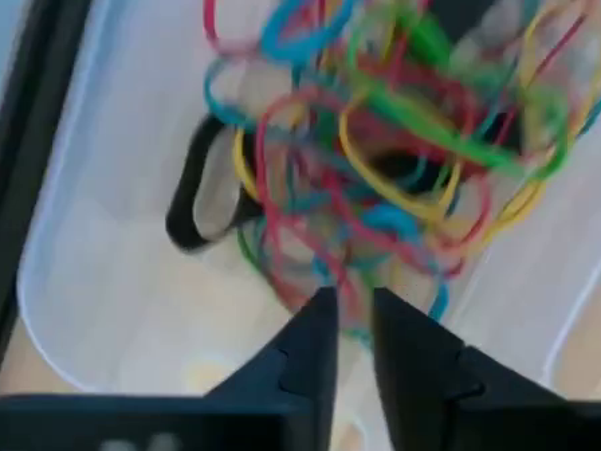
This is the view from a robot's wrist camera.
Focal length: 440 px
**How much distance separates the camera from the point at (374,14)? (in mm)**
145

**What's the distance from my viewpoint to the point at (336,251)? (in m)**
0.163

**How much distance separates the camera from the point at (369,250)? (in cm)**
16.0

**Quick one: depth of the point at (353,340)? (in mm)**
74

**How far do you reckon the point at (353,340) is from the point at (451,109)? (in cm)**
9.6

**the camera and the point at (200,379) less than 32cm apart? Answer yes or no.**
yes

